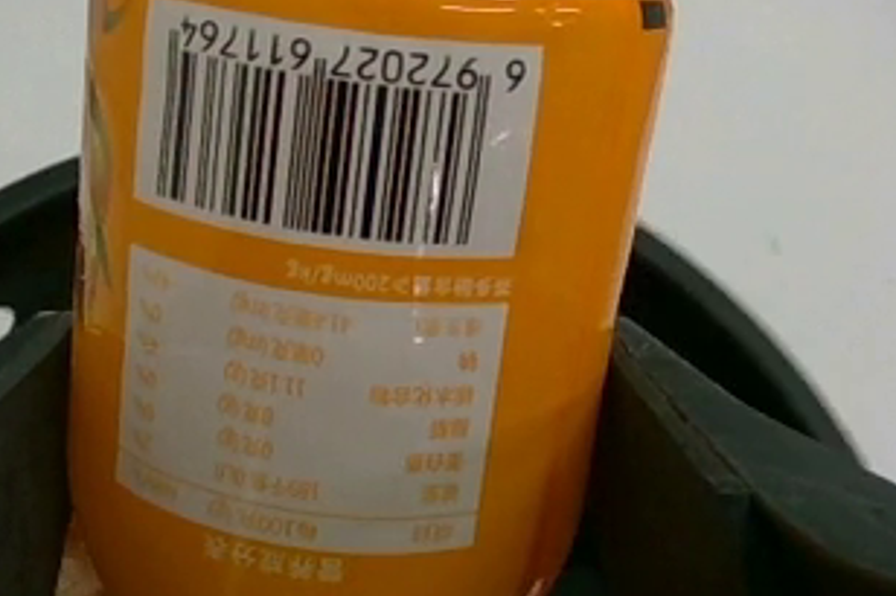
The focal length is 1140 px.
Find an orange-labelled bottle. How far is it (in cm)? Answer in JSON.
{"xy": [368, 141], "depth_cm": 9.8}
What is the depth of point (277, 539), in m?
0.11
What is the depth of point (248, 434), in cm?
10.7
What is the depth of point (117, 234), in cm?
10.9
